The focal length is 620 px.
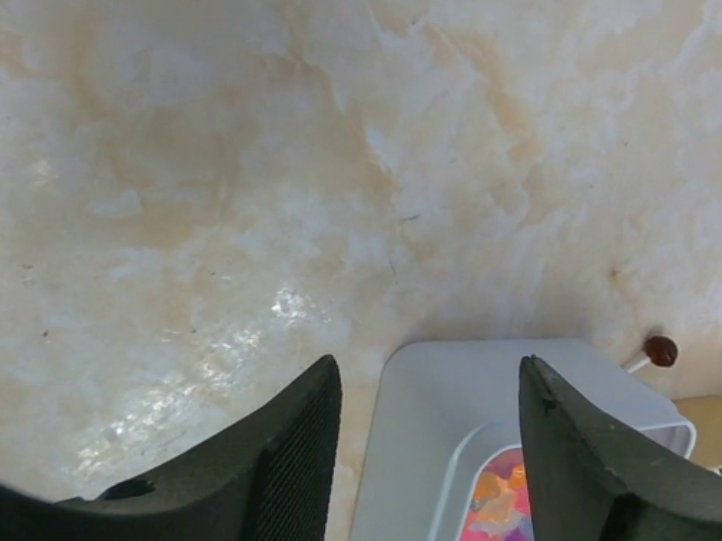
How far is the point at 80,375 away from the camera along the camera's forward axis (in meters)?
0.187

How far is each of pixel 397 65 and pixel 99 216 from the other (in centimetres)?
9.4

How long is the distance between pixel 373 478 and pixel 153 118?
0.144 meters

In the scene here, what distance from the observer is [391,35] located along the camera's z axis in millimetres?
183

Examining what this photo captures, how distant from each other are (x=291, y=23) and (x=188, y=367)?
10.6cm

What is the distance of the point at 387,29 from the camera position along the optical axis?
182mm

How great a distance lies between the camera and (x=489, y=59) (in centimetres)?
19.6

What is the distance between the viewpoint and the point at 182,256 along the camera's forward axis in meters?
0.185

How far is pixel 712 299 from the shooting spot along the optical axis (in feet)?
0.924

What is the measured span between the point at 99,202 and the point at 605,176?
6.83 inches

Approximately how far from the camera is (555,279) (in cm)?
24.0

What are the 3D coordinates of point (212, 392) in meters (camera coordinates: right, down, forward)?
(-0.047, 0.040, 0.204)

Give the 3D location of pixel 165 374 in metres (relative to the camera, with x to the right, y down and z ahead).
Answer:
(-0.059, 0.032, 0.196)

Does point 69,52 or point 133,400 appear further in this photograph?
point 133,400

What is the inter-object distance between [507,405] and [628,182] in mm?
109

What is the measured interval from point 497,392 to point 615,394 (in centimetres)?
4.6

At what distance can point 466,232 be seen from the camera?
0.712 ft

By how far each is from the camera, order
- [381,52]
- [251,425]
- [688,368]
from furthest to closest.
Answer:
[688,368] → [381,52] → [251,425]

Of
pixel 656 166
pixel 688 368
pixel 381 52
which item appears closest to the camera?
pixel 381 52

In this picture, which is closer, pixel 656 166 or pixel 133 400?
pixel 133 400

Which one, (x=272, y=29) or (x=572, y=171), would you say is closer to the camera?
(x=272, y=29)

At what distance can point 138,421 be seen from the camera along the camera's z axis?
0.198m

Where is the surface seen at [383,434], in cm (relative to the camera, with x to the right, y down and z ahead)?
(0.8, 5.9, 22.3)
